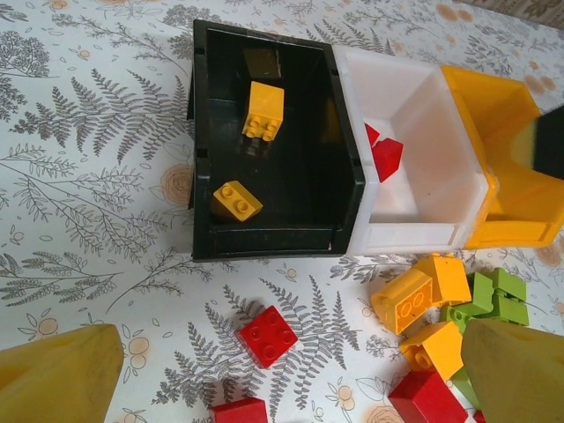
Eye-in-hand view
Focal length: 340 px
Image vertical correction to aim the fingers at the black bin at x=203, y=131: up
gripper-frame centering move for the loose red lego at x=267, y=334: left 1.5 centimeters, then down 11.2 centimeters
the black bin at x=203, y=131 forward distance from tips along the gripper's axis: 15.5 centimeters
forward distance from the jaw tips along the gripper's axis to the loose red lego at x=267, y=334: 11.1 centimeters
